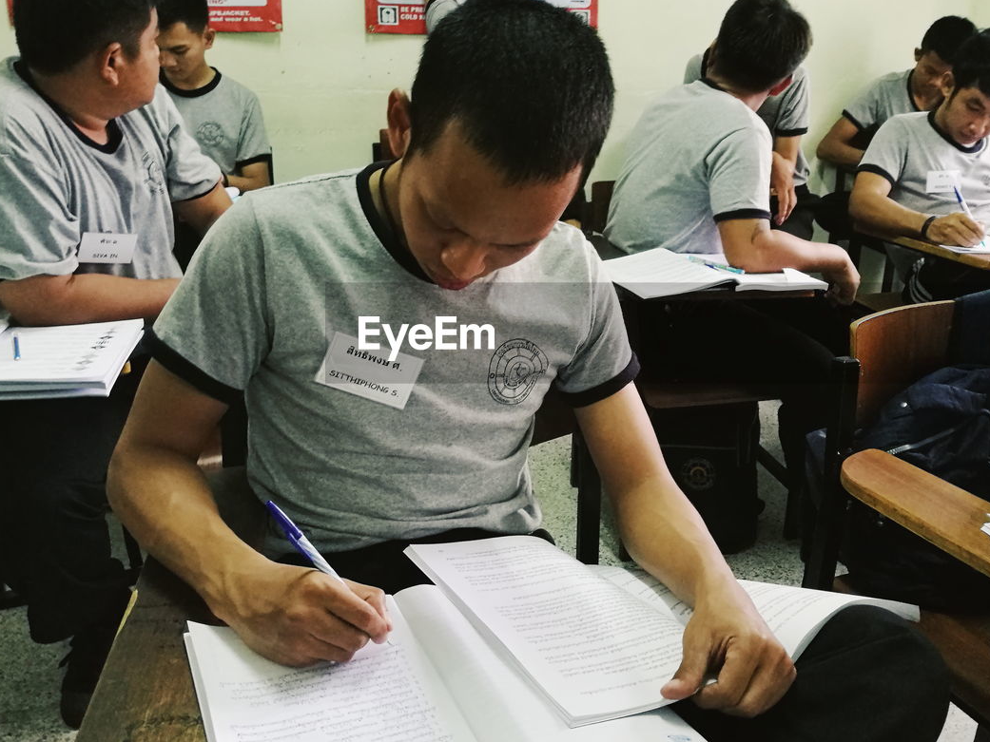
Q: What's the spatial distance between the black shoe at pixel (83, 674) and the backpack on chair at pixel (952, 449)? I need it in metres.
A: 1.13
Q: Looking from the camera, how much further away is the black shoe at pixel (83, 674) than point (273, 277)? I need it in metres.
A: 0.51
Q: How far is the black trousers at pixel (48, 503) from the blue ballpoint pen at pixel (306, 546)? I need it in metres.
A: 0.70
